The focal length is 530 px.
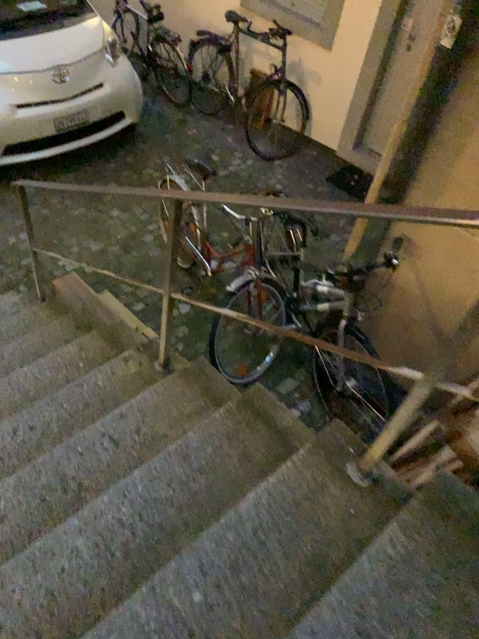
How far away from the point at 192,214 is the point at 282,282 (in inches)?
33.3

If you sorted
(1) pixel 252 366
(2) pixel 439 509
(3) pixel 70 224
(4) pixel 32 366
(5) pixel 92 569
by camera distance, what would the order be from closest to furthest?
(2) pixel 439 509, (5) pixel 92 569, (4) pixel 32 366, (1) pixel 252 366, (3) pixel 70 224

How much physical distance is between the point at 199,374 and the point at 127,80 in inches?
134

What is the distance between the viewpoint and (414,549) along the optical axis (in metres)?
1.23

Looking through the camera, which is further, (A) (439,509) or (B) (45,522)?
(B) (45,522)

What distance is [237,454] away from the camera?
5.59 feet

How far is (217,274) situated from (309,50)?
94.8 inches

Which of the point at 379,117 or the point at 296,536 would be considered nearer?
the point at 296,536

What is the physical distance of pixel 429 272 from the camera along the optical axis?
2.65 metres

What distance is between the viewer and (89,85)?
4.29 m

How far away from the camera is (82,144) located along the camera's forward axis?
439cm

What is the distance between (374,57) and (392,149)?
8.02 feet

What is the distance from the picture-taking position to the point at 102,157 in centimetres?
467

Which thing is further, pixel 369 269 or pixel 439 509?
pixel 369 269

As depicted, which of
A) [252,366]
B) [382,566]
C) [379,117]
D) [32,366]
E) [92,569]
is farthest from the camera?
[379,117]

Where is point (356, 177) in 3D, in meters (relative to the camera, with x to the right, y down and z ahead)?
(1.10, -1.26, 4.87)

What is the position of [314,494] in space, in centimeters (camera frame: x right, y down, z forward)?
(21, 51, 147)

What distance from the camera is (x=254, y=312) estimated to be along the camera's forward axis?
3139 mm

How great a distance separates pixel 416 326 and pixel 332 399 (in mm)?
611

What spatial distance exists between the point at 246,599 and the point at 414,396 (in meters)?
0.63

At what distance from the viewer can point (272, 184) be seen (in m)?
4.76

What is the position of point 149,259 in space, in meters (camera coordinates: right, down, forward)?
(-0.66, -0.40, 3.93)

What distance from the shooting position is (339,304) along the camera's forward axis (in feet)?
10.2
